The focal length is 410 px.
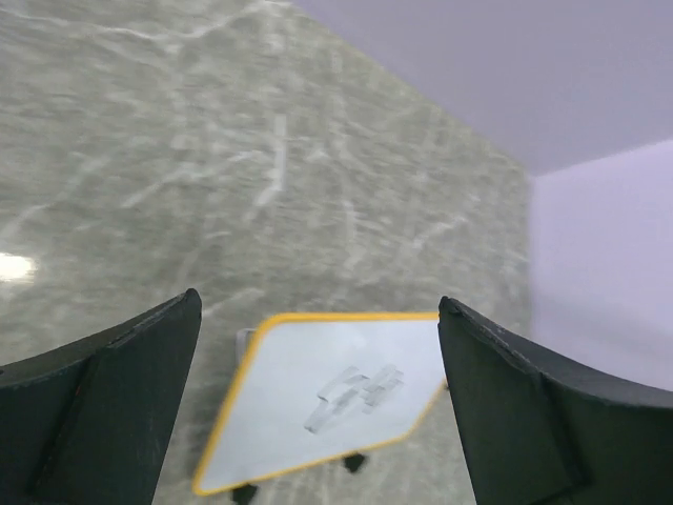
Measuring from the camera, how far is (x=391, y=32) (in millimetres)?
596

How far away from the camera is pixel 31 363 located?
0.083 m

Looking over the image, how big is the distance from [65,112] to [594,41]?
0.672 meters

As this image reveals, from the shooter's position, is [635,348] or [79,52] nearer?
[79,52]

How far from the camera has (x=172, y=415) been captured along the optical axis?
0.417 ft

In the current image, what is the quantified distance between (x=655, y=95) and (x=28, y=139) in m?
0.870

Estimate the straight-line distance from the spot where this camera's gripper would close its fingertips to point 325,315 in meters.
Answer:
0.181

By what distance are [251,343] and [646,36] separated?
2.183ft

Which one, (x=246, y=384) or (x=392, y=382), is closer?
(x=246, y=384)

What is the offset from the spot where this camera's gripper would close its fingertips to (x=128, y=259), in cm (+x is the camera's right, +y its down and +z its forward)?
(-18.7, -1.4, 23.4)

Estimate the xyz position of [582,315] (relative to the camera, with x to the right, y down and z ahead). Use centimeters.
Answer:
(50.0, 12.1, 82.5)

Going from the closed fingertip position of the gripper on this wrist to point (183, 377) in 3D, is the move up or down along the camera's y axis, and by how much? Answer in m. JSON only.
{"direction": "down", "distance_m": 0.023}

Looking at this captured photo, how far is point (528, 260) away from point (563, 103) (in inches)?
12.89

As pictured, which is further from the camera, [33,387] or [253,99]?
[253,99]

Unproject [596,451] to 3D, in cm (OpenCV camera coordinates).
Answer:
(3.9, 2.9, 6.1)

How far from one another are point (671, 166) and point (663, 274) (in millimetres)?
206

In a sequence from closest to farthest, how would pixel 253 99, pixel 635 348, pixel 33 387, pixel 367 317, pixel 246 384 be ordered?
pixel 33 387
pixel 246 384
pixel 367 317
pixel 253 99
pixel 635 348

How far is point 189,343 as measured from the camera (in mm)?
140

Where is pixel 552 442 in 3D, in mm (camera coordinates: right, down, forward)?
(38, 33, 71)

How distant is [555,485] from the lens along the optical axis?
0.240 ft

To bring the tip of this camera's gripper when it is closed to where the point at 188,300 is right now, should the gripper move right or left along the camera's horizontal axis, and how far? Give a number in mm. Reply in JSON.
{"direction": "left", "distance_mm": 43}

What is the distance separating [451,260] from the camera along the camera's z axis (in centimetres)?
70.6

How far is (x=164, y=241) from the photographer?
0.406m

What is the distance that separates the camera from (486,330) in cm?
10.7

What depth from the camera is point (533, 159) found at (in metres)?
0.901

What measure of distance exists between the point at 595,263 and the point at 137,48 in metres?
0.871

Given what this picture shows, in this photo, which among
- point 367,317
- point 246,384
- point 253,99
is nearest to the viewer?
point 246,384
